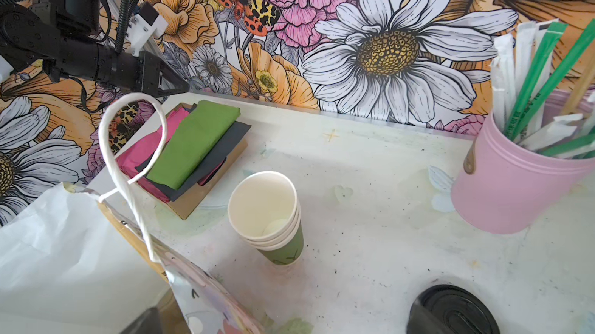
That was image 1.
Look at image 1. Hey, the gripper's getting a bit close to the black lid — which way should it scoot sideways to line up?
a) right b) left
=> a)
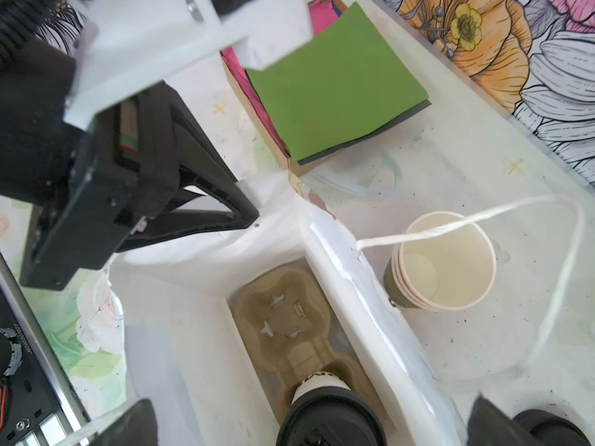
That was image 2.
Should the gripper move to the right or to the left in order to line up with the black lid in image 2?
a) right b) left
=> a)
